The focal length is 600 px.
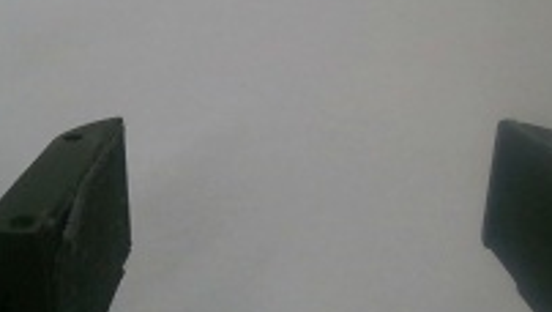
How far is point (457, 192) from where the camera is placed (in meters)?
0.23

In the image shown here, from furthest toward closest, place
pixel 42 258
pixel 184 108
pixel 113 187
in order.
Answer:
pixel 184 108, pixel 113 187, pixel 42 258

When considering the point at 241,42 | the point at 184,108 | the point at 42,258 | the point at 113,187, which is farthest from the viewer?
the point at 241,42

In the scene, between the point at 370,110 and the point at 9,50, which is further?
the point at 370,110

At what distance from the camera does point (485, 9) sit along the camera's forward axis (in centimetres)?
29.0

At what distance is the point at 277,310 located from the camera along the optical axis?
180 millimetres

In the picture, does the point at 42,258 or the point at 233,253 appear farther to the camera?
the point at 233,253

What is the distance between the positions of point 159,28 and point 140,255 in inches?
3.53

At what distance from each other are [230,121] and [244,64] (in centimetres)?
2.7

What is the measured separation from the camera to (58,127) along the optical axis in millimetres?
186

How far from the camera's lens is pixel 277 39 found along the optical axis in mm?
236

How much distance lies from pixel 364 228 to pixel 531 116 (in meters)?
0.11

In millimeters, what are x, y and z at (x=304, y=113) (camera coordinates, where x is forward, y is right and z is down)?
(222, 10, -16)

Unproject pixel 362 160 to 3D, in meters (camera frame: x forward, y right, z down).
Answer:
(0.219, 0.031, 0.001)

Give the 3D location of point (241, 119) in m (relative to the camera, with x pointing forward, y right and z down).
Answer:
(0.211, -0.012, -0.013)

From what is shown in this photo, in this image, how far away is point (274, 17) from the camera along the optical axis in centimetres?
24.2

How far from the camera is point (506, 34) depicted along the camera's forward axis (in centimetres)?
28.7

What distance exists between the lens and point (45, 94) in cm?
19.1

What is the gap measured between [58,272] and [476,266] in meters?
0.17

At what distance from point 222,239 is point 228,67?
6.9 centimetres

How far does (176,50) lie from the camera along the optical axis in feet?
0.71
